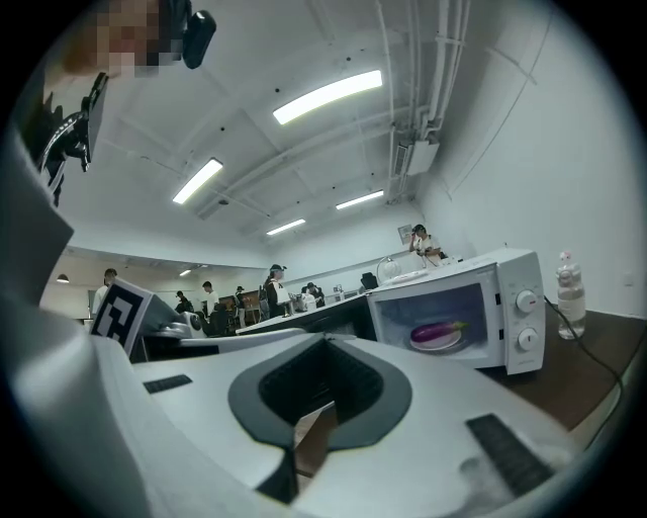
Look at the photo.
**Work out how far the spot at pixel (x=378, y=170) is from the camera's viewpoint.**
3.33 m

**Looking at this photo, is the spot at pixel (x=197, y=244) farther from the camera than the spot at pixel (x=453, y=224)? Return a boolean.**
True

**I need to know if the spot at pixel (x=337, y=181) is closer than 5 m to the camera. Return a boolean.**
True

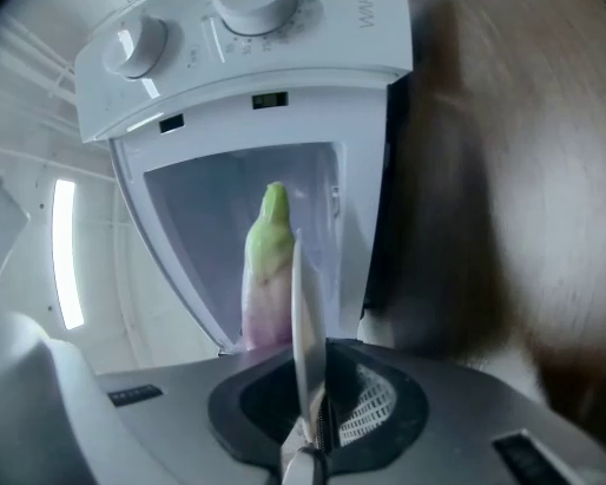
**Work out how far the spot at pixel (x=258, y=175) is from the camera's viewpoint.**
0.37 m

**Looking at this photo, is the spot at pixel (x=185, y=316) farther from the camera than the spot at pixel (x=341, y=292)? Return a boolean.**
True

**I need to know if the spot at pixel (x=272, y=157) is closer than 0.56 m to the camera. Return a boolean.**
True

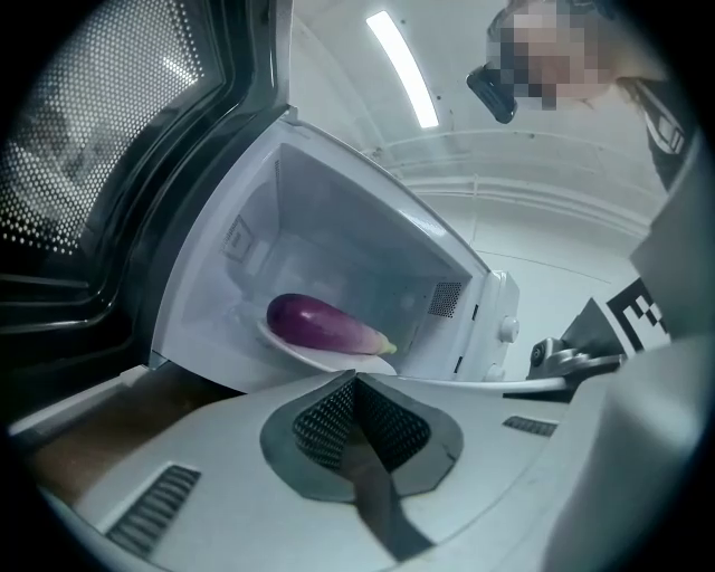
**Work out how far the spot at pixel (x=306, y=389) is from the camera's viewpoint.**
0.08 m

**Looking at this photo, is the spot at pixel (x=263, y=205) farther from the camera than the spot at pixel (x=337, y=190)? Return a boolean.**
True

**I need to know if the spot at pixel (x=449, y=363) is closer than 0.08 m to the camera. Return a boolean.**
False

